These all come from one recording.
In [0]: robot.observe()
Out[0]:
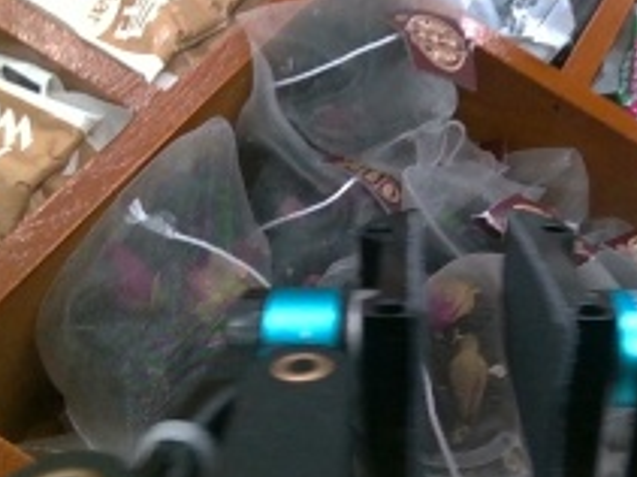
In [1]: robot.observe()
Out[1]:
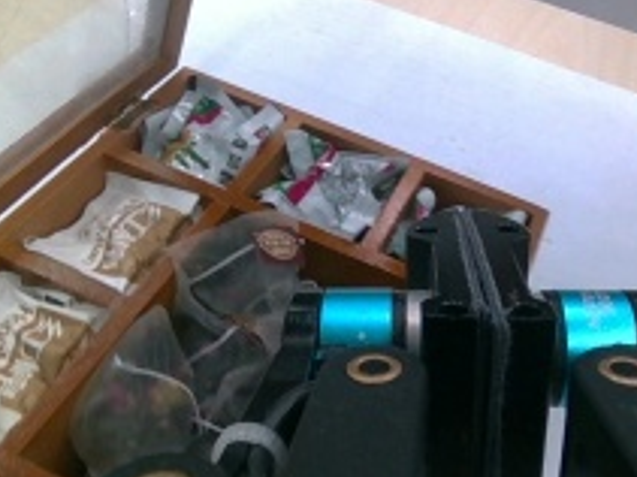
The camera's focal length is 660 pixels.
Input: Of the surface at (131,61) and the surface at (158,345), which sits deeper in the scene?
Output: The surface at (131,61).
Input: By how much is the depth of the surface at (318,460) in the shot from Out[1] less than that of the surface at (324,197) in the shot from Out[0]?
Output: 7.2 centimeters.
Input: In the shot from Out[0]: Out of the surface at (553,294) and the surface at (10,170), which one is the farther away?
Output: The surface at (10,170).
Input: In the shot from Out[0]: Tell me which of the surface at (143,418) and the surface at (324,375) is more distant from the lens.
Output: The surface at (143,418).
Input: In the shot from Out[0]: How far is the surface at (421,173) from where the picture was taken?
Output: Roughly 13.0 centimeters.
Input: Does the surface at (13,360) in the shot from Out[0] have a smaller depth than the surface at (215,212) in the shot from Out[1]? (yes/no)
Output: Yes.
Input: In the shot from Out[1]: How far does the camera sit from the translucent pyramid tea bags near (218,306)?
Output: Roughly 25.0 centimeters.
